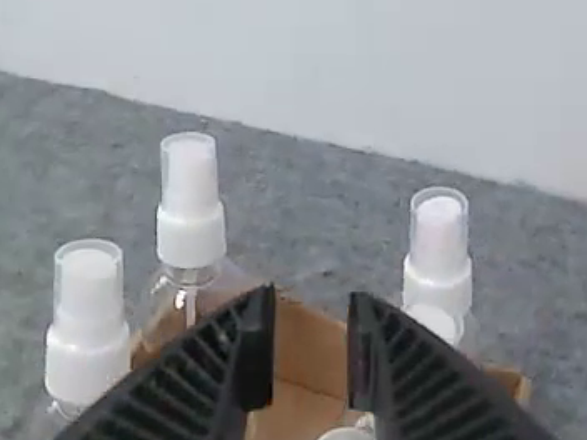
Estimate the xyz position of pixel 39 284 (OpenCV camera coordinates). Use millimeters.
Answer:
(-145, 36, 454)

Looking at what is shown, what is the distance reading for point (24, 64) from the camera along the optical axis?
0.62 metres

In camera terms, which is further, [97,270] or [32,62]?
[32,62]

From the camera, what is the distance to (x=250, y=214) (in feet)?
1.67

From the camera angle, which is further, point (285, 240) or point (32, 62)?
point (32, 62)

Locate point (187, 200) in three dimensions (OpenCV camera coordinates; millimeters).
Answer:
(-39, -7, 285)

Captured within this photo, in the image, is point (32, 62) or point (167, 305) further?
point (32, 62)

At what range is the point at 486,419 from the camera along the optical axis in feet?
0.31

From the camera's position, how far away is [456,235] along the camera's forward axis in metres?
0.27

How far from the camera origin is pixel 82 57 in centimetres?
60.0

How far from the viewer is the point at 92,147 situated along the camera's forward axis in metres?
0.56

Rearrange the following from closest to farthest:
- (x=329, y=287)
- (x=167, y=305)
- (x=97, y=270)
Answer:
(x=97, y=270) < (x=167, y=305) < (x=329, y=287)

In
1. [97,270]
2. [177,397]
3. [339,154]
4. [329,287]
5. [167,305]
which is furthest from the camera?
[339,154]

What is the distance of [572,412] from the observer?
39.6 centimetres

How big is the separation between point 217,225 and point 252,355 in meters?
0.18

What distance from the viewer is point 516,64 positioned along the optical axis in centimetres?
47.7

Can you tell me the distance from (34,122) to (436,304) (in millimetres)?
396

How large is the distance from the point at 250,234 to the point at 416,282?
22.2 cm

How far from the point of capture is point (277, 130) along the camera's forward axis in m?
0.58

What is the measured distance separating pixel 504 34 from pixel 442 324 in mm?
253

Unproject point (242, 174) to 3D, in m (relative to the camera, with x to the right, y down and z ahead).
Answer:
(-0.036, -0.033, 0.541)

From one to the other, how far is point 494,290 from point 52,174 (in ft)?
1.00

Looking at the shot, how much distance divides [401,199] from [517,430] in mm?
441
